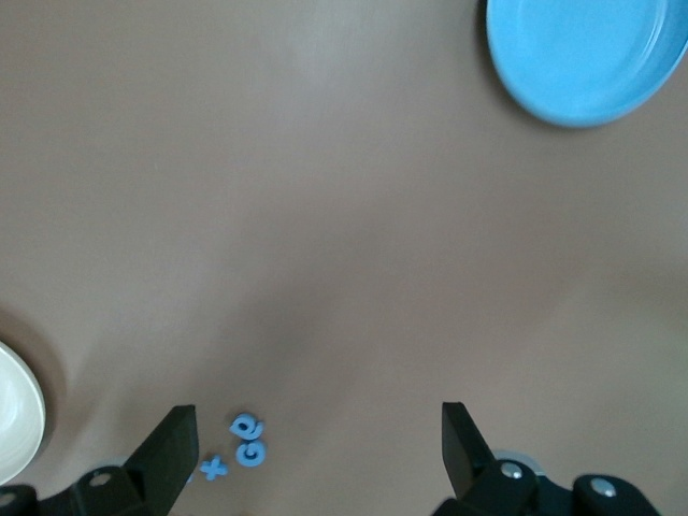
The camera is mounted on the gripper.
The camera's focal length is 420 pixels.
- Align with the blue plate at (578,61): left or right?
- right
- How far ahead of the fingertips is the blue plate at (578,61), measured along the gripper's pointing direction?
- 25.1 cm
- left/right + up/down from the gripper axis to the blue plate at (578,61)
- right: 23.3 cm and up: 21.9 cm
